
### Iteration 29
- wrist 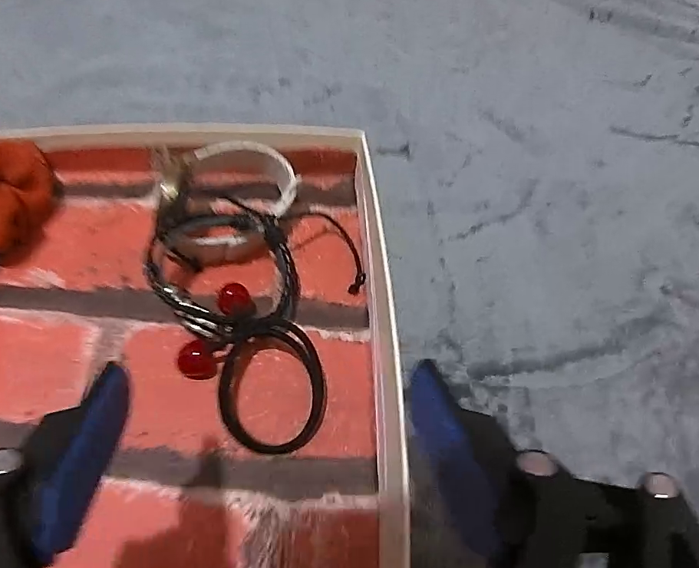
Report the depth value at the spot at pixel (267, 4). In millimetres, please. about 436 millimeters
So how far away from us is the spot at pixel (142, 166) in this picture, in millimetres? about 263 millimeters
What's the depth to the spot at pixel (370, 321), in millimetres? about 221 millimeters

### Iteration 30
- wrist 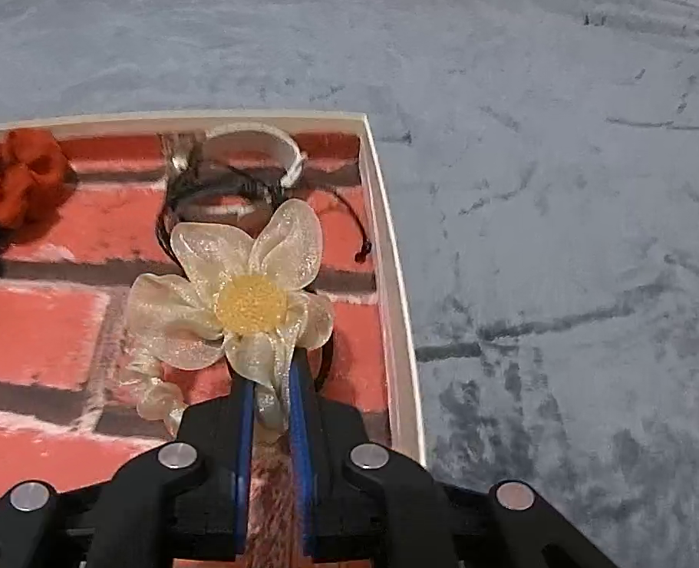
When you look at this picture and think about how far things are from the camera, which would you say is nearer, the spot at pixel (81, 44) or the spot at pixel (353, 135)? the spot at pixel (353, 135)
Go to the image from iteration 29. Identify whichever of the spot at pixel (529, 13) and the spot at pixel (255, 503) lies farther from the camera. the spot at pixel (529, 13)
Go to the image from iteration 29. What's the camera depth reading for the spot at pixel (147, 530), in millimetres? about 152 millimeters
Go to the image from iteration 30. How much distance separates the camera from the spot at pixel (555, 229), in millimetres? about 268 millimeters
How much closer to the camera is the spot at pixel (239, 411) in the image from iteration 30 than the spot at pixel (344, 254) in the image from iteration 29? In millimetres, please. 156 millimeters
